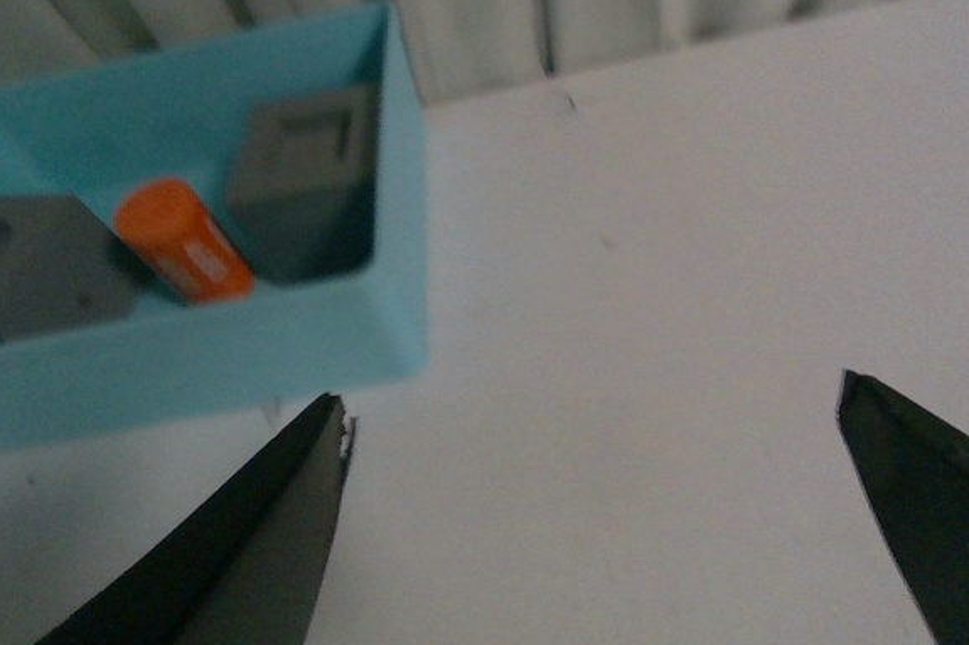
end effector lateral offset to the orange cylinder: 199 millimetres left.
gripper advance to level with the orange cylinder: 248 millimetres.
